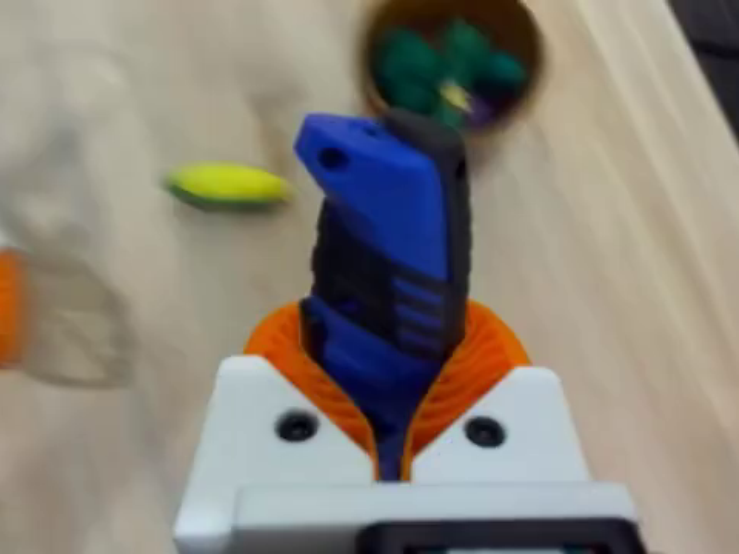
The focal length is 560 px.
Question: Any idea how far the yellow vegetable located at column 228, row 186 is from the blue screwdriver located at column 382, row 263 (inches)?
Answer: 12.6 inches.

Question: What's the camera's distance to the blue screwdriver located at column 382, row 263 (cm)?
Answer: 14.8 centimetres.

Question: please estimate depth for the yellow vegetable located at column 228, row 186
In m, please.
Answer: 0.438 metres.

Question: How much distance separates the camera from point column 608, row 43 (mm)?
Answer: 535 millimetres.

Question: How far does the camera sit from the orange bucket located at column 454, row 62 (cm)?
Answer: 45.9 centimetres.

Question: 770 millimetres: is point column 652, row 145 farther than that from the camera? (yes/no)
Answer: No.

